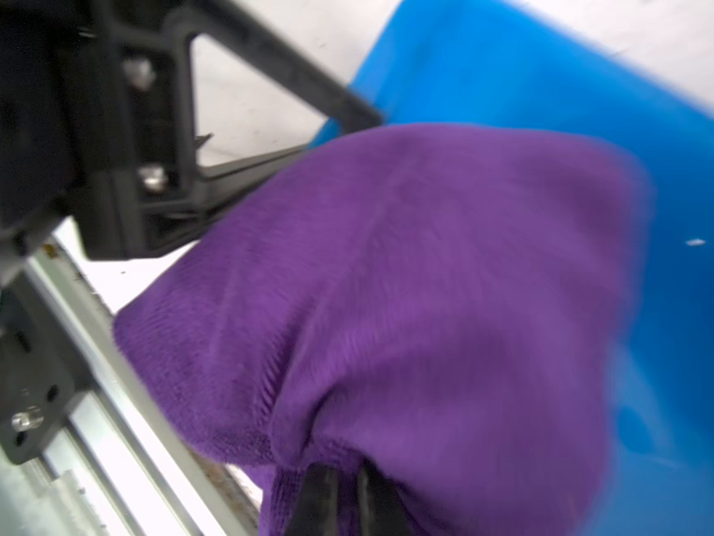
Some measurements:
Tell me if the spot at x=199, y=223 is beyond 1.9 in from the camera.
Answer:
Yes
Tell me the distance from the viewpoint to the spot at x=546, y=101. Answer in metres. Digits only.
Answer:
0.115
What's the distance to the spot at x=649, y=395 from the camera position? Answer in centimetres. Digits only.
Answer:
11.7
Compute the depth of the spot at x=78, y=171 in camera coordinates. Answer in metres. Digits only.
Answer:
0.063
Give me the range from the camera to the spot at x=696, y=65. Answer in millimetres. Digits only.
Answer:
109
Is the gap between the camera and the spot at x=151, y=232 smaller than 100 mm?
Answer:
Yes
